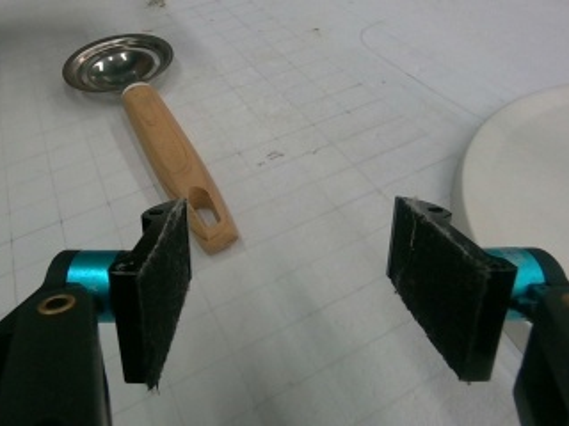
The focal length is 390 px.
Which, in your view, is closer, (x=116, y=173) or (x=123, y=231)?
(x=123, y=231)

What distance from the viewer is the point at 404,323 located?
0.147m

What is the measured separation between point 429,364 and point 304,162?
0.362 ft

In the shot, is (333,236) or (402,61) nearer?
(333,236)

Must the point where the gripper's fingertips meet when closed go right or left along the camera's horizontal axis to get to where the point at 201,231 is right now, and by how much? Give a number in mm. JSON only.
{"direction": "left", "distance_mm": 35}

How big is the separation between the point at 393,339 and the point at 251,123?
0.464 feet

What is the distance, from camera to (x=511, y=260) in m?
0.081

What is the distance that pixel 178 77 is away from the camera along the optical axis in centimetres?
26.1

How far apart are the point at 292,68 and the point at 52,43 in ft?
0.666

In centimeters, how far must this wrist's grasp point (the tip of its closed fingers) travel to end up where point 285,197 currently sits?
7.7

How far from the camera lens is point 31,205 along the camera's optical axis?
0.614ft

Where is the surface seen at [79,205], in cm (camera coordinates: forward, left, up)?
(18.7, 10.4, 0.4)

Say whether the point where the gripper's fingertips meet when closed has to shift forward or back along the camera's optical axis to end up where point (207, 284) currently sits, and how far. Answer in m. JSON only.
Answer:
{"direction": "forward", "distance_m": 0.045}

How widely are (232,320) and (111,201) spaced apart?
0.299 ft

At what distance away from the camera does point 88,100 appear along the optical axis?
246mm

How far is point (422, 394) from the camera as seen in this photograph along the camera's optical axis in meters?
0.131

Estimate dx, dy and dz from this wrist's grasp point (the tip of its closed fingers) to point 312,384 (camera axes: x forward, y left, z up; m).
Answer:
(0.021, -0.010, -0.052)

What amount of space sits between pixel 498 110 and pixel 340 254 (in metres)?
0.121

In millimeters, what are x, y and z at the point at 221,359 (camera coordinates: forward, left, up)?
(138, 23, -53)

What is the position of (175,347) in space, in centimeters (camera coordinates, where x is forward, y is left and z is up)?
(14.1, 4.1, -5.0)

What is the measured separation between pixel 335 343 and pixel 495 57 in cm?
23.0

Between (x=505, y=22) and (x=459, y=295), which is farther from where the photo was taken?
(x=505, y=22)

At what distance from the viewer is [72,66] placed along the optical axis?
256 millimetres

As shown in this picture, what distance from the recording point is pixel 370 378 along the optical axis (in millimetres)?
135

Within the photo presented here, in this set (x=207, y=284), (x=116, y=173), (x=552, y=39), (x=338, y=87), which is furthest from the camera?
(x=552, y=39)

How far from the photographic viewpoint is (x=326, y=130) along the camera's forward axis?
221 millimetres

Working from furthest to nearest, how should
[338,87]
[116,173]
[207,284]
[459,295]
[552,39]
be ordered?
[552,39] → [338,87] → [116,173] → [207,284] → [459,295]
